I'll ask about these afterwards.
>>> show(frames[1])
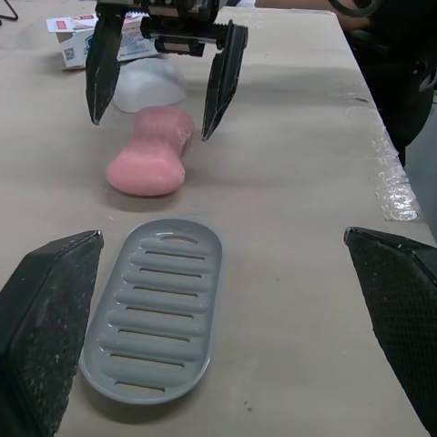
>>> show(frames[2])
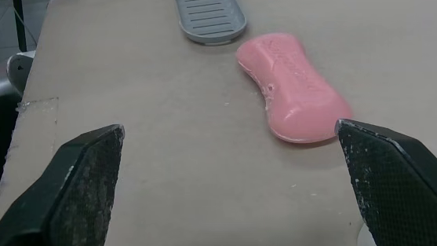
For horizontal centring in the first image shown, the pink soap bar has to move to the right.
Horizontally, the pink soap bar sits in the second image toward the right.
